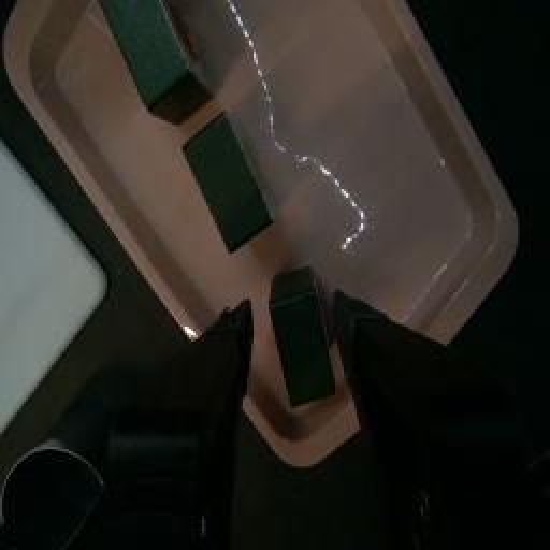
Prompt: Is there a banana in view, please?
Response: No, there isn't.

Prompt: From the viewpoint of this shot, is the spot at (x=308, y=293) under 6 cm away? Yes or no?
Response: No.

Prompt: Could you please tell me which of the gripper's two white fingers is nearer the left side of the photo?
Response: The gripper's fingers are actually black rather than white, and one is on the left of the other.

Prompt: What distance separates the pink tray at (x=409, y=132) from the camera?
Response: It's about 15.8 cm away.

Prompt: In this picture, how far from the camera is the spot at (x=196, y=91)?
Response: It's 13.7 cm away.

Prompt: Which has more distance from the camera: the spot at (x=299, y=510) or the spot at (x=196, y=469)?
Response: The spot at (x=299, y=510).

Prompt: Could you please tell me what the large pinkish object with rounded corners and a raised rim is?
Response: A tray

